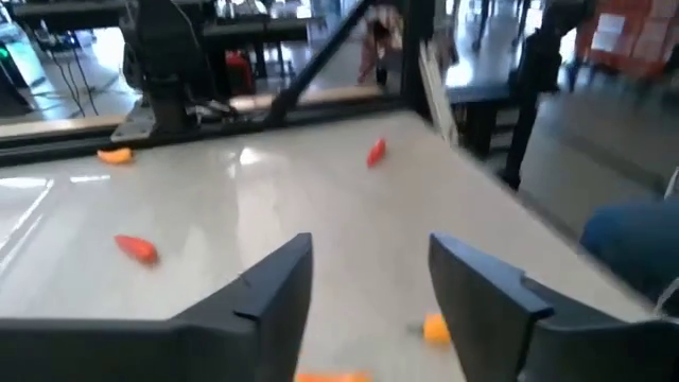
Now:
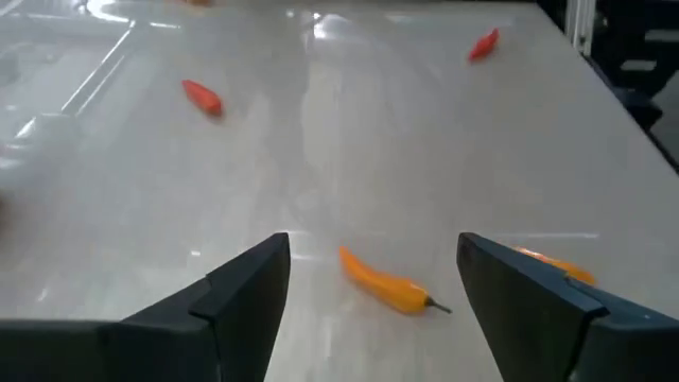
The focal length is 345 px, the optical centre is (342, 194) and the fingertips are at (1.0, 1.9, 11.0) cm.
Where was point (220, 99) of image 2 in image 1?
[154, 246]
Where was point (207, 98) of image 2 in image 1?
[141, 248]
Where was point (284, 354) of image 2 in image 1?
out of view
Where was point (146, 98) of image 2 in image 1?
[74, 256]
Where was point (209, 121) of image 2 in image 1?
[145, 268]
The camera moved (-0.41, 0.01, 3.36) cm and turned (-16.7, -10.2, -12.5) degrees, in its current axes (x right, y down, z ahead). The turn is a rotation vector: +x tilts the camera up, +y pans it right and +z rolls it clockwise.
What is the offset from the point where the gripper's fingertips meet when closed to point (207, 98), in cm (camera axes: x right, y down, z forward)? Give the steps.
In image 1: (141, 248)
Lens distortion: small, but the parallax is too slight for a reliable depth
Depth ~ 27.5 cm
Right of the camera = (x - centre x) * depth / focal length = (207 - 342) * 27.5 / 345 = -10.8 cm
Down from the camera = (y - centre y) * depth / focal length = (98 - 194) * 27.5 / 345 = -7.7 cm
Offset = (right, down, depth) - fingertips = (-10.8, -7.7, 27.5) - (1.0, 1.9, 11.0) = (-11.8, -9.6, 16.5) cm
Is that point where the fingertips would close? no
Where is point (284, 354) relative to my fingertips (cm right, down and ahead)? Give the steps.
In image 1: out of view, so can't triangulate
Depth ~ 16.6 cm
Right of the camera = (x - centre x) * depth / focal length = (284 - 342) * 16.6 / 345 = -2.8 cm
Down from the camera = (y - centre y) * depth / focal length = (354 - 194) * 16.6 / 345 = 7.7 cm
Offset = (right, down, depth) - fingertips = (-2.8, 7.7, 16.6) - (1.0, 1.9, 11.0) = (-3.8, 5.8, 5.6) cm
Is that point where the fingertips would close? no
